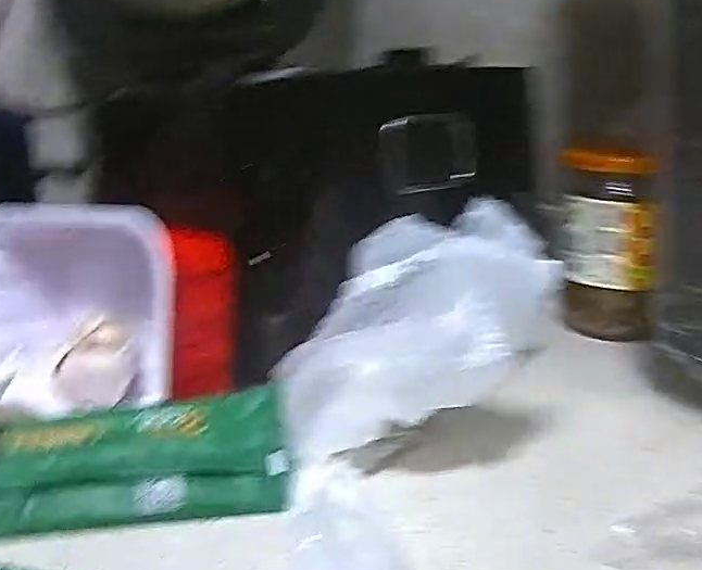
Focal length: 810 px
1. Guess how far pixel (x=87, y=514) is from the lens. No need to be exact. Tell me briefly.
Close to 302 millimeters.
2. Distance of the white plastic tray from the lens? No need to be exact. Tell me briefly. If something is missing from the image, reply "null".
Close to 447 millimeters.
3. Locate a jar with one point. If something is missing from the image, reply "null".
(x=609, y=236)
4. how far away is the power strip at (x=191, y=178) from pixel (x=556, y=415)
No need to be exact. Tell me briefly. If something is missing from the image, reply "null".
null
